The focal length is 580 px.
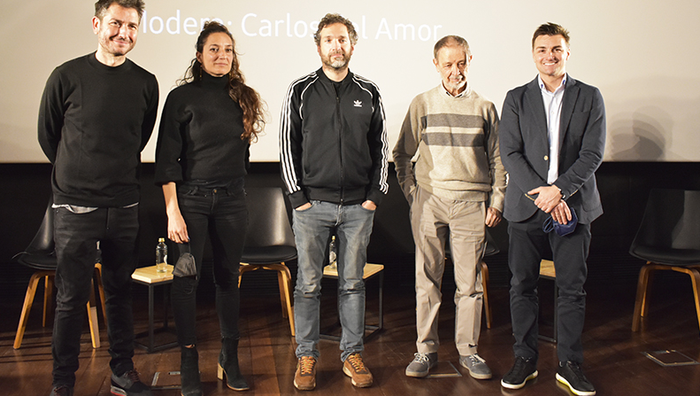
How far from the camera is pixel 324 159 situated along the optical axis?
2.50 metres

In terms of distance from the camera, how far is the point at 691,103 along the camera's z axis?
14.1 feet

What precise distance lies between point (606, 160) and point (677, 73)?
81cm

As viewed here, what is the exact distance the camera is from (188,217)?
2368 mm

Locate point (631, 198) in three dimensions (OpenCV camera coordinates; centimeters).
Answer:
(223, 1, 471)

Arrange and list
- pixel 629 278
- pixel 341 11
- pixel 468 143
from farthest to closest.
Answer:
pixel 629 278 → pixel 341 11 → pixel 468 143

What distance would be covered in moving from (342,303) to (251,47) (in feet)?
6.30

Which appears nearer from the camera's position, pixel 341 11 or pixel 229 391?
pixel 229 391

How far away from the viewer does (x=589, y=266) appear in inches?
186

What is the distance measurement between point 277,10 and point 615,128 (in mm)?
2528

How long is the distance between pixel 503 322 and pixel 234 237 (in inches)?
79.2

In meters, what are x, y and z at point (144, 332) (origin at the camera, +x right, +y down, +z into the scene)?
(-1.19, 0.78, 3.37)

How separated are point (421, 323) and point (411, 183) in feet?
2.20

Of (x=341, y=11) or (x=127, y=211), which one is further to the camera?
(x=341, y=11)

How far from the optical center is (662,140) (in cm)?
429

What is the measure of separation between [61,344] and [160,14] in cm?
219

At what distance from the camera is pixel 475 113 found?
2695 millimetres

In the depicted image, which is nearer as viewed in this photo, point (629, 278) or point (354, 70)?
point (354, 70)

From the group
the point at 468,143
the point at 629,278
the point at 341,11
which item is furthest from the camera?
the point at 629,278

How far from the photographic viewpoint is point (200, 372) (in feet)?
9.01

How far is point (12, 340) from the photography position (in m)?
3.20

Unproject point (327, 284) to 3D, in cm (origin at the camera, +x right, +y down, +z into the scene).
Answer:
(-17, 64, 434)

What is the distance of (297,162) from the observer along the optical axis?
2.55 m
